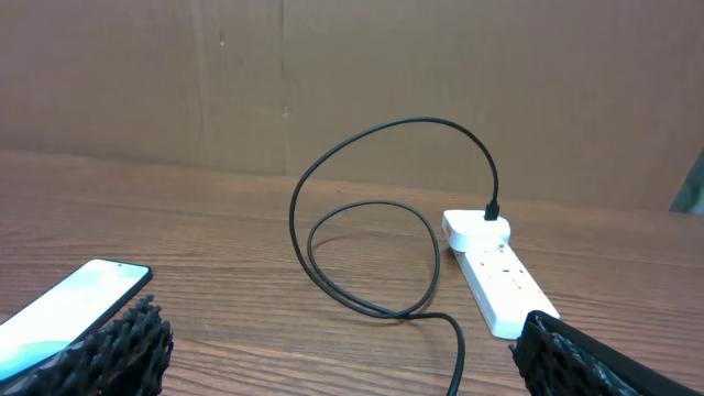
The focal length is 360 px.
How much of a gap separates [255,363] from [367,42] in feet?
1.502

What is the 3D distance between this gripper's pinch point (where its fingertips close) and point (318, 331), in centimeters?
24.8

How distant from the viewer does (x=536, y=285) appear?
36.2cm

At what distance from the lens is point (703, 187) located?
57.1 cm

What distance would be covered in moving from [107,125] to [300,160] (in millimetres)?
367

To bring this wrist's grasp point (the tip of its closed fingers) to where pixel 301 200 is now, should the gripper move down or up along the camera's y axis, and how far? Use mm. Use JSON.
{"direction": "up", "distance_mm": 28}

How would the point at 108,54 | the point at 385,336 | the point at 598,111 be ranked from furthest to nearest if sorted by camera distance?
the point at 108,54
the point at 598,111
the point at 385,336

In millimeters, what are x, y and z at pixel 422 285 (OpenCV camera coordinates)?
(81, 97, 391)

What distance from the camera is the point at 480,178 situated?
610 millimetres

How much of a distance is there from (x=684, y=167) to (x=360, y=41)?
55.0cm

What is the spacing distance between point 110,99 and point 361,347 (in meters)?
0.619

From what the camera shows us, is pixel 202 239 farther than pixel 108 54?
No

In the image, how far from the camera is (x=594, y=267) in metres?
0.435

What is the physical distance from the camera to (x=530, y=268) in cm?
42.6

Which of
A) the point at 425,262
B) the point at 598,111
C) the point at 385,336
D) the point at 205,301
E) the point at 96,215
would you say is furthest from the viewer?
the point at 598,111

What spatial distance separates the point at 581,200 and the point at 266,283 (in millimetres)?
541

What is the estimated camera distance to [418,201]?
574mm

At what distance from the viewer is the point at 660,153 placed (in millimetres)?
557

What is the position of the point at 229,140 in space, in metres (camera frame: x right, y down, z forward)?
(-0.212, -0.099, 0.632)

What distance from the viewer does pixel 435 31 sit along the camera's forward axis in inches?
20.54

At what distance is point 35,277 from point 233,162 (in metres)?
0.338

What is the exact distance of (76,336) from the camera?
0.972 feet

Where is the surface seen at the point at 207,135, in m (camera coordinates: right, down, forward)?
(-0.252, -0.108, 0.634)

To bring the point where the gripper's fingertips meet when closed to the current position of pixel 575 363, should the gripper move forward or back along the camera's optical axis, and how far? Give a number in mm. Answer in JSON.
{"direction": "back", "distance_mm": 21}

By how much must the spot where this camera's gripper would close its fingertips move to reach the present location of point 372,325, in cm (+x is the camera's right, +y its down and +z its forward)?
(2.2, 8.6, 24.1)

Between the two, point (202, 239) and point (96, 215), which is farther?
point (96, 215)

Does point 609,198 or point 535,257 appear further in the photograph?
point 609,198
